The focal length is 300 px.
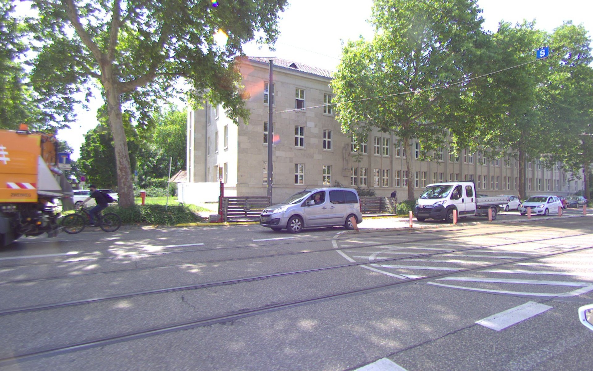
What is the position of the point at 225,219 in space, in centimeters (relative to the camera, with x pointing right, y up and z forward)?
(-375, -155, 1557)

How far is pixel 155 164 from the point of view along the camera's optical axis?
202 feet

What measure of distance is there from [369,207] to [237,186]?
1143cm

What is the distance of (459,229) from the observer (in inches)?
483

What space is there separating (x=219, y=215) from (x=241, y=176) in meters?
11.2

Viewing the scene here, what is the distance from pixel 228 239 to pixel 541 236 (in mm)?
10740

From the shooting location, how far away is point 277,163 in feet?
92.9

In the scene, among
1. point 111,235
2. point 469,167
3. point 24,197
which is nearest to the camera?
point 24,197

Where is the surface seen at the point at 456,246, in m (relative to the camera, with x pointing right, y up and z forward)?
(4.35, -1.55, 8.37)

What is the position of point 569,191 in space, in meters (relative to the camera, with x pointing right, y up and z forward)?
(52.28, -0.69, 58.80)

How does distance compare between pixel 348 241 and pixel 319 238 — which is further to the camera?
pixel 319 238

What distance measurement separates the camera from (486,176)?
1783 inches

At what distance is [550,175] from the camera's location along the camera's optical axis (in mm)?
55179

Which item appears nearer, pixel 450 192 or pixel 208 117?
pixel 450 192

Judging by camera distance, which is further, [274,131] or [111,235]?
[274,131]

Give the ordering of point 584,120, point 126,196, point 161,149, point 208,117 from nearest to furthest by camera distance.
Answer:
point 126,196
point 584,120
point 208,117
point 161,149

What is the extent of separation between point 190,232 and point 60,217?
12.2 feet

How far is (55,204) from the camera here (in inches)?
365

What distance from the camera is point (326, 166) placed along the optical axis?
104 ft

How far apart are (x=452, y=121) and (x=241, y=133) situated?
678 inches

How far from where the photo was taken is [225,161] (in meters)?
30.1

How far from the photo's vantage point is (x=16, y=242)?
7.80m

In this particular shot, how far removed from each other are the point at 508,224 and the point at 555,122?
17563mm
